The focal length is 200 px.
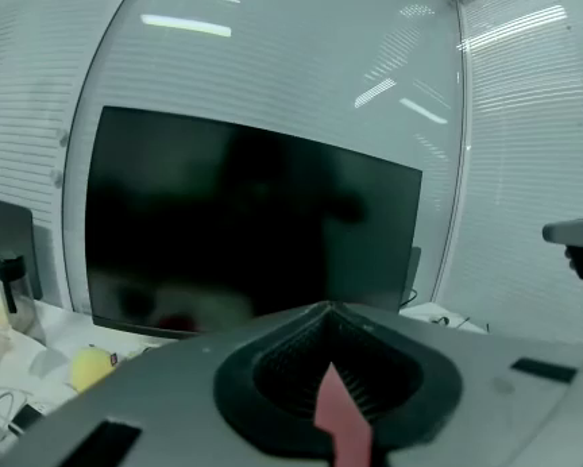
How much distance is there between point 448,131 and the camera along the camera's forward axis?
1.959ft

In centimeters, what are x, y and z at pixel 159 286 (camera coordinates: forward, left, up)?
(30.6, 21.1, -8.9)

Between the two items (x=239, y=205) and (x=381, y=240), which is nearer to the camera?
(x=239, y=205)

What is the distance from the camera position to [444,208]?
0.677 metres

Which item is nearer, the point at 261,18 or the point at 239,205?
the point at 239,205

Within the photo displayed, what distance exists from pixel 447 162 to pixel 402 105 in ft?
1.025

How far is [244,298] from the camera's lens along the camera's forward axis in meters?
0.341

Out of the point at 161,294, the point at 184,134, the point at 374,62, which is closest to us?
the point at 184,134

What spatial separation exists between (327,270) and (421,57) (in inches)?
32.98

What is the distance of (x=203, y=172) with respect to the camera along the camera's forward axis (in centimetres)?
28.7

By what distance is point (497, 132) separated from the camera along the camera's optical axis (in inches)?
19.02

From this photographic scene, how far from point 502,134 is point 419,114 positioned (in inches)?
14.42

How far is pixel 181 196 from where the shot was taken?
288mm

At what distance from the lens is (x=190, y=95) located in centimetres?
38.6

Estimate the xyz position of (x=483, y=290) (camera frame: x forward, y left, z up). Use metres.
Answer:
(0.568, -0.710, -0.248)

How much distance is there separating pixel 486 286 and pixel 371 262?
1.995 feet

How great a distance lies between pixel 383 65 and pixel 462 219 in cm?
68.0

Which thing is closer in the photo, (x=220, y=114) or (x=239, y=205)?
(x=239, y=205)

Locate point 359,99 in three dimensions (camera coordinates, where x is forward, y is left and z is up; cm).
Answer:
(48.3, -18.8, 38.5)

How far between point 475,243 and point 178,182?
3.117ft

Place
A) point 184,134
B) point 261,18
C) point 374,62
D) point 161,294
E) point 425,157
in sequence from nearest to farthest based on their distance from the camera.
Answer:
point 184,134 → point 161,294 → point 261,18 → point 374,62 → point 425,157

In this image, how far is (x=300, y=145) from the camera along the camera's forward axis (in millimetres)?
309

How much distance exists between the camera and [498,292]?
1.674ft
